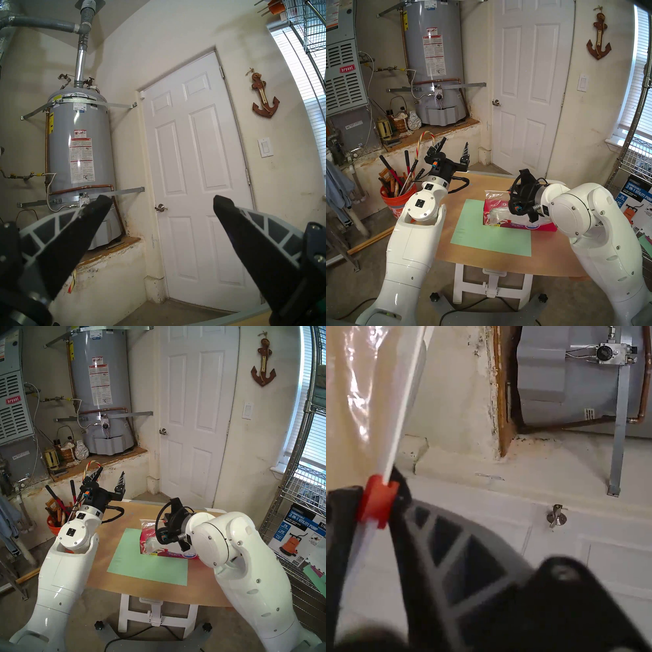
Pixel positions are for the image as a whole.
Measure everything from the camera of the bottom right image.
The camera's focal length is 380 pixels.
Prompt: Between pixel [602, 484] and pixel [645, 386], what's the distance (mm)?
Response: 415 millimetres.

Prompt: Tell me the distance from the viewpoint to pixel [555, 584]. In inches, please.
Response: 3.3 inches.

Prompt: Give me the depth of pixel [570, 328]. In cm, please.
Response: 147.1 centimetres.

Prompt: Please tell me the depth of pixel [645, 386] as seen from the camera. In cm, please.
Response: 146.9 centimetres.

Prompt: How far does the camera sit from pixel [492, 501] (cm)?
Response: 162.6 centimetres.

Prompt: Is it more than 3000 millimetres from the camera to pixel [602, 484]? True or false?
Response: False.

